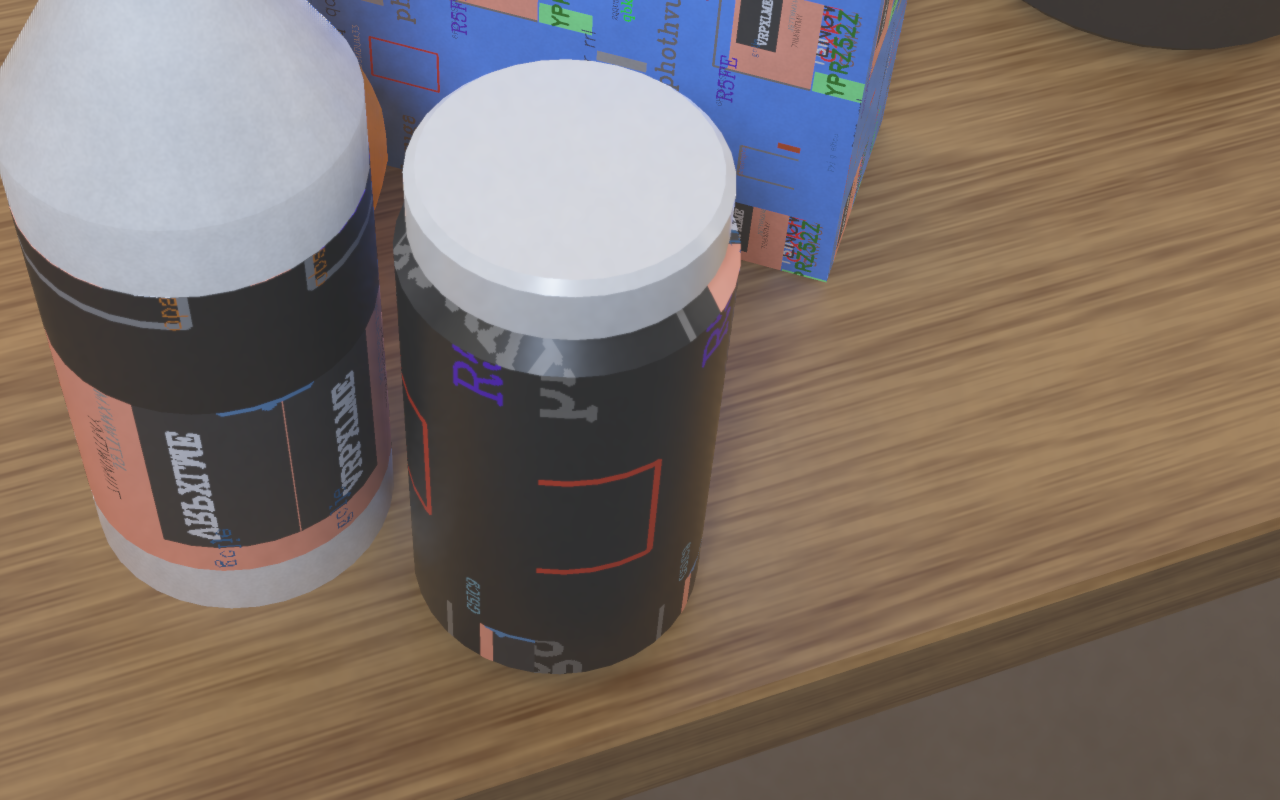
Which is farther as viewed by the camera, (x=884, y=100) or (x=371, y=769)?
(x=884, y=100)

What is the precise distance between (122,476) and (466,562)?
7.3 cm

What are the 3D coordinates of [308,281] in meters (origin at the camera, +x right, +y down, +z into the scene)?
(-0.061, -0.022, 0.354)

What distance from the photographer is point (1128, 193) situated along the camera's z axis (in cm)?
51.9

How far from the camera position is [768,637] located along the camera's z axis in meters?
0.425

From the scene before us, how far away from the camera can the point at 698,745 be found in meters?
0.423

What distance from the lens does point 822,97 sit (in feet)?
1.462

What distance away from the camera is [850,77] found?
43.9cm

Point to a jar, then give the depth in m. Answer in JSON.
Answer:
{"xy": [563, 357], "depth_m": 0.331}

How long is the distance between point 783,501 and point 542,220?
0.467 ft

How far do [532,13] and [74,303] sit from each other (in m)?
0.148

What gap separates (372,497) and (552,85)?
11.8 cm

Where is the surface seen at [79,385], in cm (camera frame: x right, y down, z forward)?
(-10.9, -0.3, 37.5)

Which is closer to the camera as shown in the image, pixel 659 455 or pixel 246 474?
pixel 659 455

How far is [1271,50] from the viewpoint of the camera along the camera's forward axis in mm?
559

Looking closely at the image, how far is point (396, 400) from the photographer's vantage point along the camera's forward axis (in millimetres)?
461

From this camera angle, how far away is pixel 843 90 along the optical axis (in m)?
0.442

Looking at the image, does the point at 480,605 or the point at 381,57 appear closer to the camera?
the point at 480,605
